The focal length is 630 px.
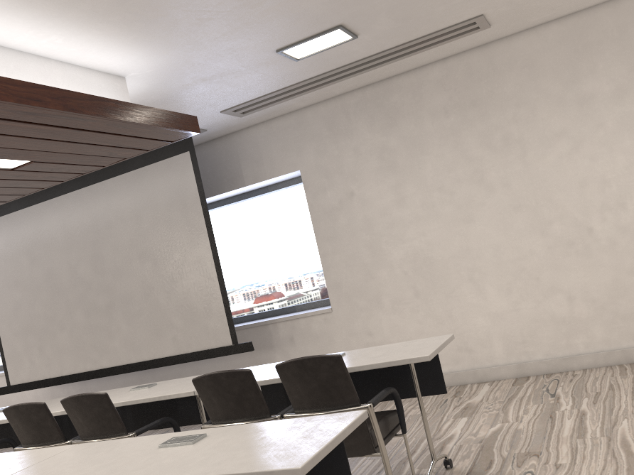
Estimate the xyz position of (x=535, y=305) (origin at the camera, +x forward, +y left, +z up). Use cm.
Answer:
(547, -191, -59)

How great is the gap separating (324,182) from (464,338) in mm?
2012

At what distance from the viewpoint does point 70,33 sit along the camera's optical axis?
353cm

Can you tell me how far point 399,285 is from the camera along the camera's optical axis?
5.98 m

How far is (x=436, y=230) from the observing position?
5.80 m

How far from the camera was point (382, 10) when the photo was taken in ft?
13.9

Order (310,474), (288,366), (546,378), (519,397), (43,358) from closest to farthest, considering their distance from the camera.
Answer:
(310,474)
(288,366)
(519,397)
(546,378)
(43,358)

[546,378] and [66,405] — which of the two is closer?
[66,405]

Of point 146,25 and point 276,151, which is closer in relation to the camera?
point 146,25

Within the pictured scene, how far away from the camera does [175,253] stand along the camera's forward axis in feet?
20.6

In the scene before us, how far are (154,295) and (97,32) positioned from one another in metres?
3.34

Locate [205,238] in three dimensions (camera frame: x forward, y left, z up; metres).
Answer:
(6.12, 1.08, -0.01)

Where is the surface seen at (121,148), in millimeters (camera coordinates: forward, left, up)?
(4404, 1362, 623)

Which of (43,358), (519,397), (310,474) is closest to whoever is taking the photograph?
(310,474)

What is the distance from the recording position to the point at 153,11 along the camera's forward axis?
349 cm

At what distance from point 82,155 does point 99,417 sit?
1.79 meters

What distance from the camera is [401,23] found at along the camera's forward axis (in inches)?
179

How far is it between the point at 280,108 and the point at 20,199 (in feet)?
10.7

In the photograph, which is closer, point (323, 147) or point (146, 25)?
point (146, 25)

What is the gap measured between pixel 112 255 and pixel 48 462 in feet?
13.3

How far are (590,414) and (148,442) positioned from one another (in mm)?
2922

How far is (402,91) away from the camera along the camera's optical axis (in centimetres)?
587

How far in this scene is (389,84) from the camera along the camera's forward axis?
19.4ft
